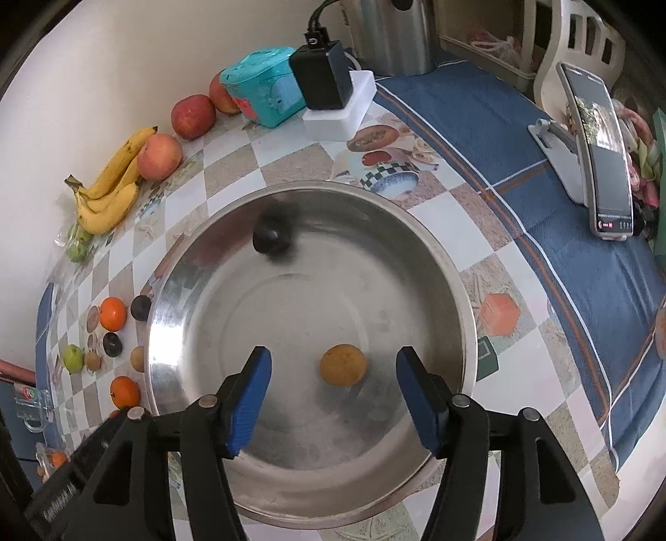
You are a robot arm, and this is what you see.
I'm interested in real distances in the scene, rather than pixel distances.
Distance of the point at (418, 475) relative to the point at (299, 190)?
roughly 7.7 inches
From the camera, how far is the point at (299, 190)?
roughly 6.9 inches
Determine whether the point at (301, 149) or the point at (441, 355) is closer to the camera.
the point at (441, 355)
Need depth of the point at (403, 343) from the camera.
roughly 6.1 inches
